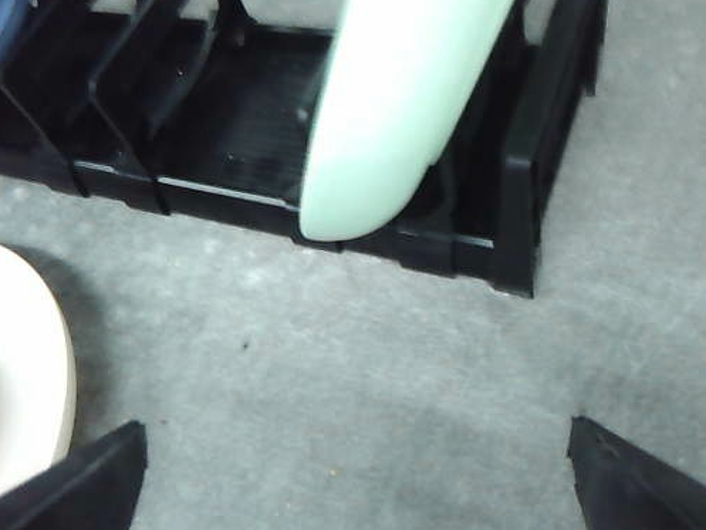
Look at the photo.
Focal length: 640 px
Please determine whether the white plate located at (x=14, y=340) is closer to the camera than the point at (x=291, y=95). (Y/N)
Y
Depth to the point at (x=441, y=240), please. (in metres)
0.247
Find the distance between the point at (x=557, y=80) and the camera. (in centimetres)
20.1
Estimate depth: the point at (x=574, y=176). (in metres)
0.274
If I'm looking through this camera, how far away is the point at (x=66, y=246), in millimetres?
324
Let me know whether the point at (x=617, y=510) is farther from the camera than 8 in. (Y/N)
N
